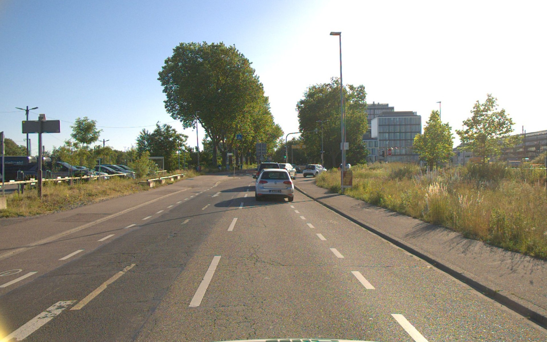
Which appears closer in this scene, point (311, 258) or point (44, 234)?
point (311, 258)

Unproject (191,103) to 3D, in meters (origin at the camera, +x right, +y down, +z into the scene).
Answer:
(-15.11, -10.80, 79.91)

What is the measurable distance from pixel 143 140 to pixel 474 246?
55.6m

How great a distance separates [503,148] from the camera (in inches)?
1086

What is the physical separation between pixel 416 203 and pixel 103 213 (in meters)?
11.5

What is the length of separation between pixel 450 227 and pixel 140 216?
414 inches

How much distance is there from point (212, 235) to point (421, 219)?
648 centimetres

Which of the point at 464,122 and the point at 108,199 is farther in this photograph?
the point at 464,122

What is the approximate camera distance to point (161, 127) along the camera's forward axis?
206 ft

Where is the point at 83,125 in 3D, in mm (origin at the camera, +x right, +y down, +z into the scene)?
(-11531, -2424, 27257)

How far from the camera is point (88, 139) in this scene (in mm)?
28021

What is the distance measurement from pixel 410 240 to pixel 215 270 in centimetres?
476

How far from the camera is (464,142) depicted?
29.7 m

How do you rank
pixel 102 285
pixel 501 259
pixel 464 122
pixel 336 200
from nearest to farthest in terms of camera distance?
pixel 102 285 < pixel 501 259 < pixel 336 200 < pixel 464 122

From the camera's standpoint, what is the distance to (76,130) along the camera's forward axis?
2884 centimetres

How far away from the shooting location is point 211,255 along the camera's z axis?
325 inches

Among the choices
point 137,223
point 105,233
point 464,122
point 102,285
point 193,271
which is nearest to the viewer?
point 102,285

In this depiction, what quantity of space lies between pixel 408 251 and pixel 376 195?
1003 centimetres

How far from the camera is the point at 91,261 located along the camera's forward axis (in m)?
8.37

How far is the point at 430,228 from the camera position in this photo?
1170cm

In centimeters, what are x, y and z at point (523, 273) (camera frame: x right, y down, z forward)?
(360, 147, 673)

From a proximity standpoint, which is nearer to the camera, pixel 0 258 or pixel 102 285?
pixel 102 285

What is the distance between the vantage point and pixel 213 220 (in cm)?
1370
